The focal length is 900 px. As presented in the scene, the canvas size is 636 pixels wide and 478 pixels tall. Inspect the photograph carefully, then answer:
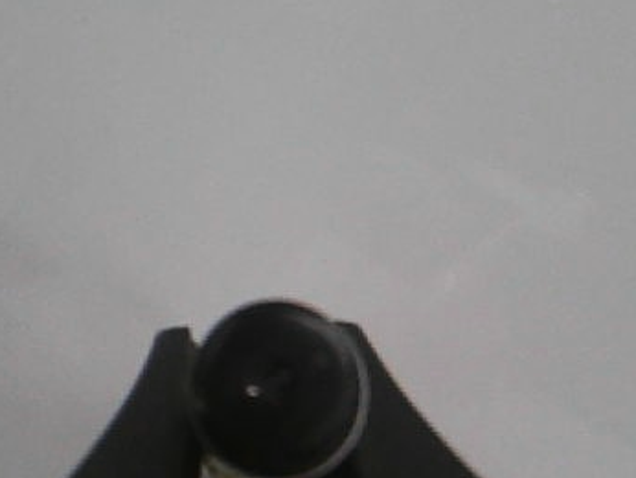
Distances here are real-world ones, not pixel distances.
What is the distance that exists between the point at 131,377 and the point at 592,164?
11.7cm

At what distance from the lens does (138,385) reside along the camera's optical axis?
0.099 metres

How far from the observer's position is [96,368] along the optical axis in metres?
0.222

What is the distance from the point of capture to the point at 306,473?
8.1cm

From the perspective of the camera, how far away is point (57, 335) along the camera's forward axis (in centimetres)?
22.5

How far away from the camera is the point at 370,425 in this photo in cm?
9.1

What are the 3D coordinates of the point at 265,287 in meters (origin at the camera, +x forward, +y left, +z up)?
(0.210, 0.012, -0.011)

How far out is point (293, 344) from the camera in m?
0.081

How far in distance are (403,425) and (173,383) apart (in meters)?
0.025

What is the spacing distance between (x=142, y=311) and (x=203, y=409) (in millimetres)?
142

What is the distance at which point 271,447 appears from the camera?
0.080 m

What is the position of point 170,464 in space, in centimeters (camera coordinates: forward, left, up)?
(8.3, 1.3, -2.0)

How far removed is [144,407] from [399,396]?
0.086 feet

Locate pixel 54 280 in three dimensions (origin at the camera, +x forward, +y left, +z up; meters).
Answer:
(0.225, 0.066, -0.010)

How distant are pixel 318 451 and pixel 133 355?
146 mm

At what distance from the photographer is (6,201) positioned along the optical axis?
0.228 metres

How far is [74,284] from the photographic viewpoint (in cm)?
22.4
